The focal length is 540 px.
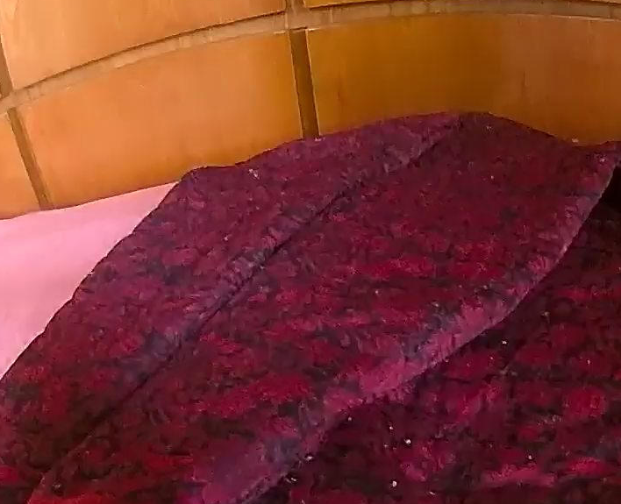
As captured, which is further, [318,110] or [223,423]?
[318,110]

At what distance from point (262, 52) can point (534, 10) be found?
304 millimetres

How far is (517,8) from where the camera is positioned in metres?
0.536

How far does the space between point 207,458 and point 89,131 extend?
613mm

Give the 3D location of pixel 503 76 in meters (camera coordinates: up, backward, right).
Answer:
(0.211, -0.578, 0.207)

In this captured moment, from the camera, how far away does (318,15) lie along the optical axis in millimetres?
571

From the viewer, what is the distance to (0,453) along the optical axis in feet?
0.669

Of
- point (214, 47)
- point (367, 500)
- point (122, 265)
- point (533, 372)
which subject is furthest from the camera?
point (214, 47)

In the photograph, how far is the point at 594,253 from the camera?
11.49 inches

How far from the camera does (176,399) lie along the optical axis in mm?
199

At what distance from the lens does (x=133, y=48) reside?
0.602 m

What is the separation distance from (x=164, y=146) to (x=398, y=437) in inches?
22.10

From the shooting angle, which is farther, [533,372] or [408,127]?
[408,127]

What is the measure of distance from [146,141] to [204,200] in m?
0.321

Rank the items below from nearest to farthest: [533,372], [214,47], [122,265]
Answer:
[533,372] → [122,265] → [214,47]

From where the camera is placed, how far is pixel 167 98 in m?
0.631

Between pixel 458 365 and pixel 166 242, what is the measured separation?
20.8cm

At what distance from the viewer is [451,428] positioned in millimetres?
206

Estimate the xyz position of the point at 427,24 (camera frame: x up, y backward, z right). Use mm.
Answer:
(256, -553, 112)

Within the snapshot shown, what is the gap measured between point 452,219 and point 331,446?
178 millimetres

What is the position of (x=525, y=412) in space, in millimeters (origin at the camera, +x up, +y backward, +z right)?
(-65, -203, 88)

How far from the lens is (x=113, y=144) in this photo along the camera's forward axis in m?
0.666

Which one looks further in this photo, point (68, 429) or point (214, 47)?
point (214, 47)
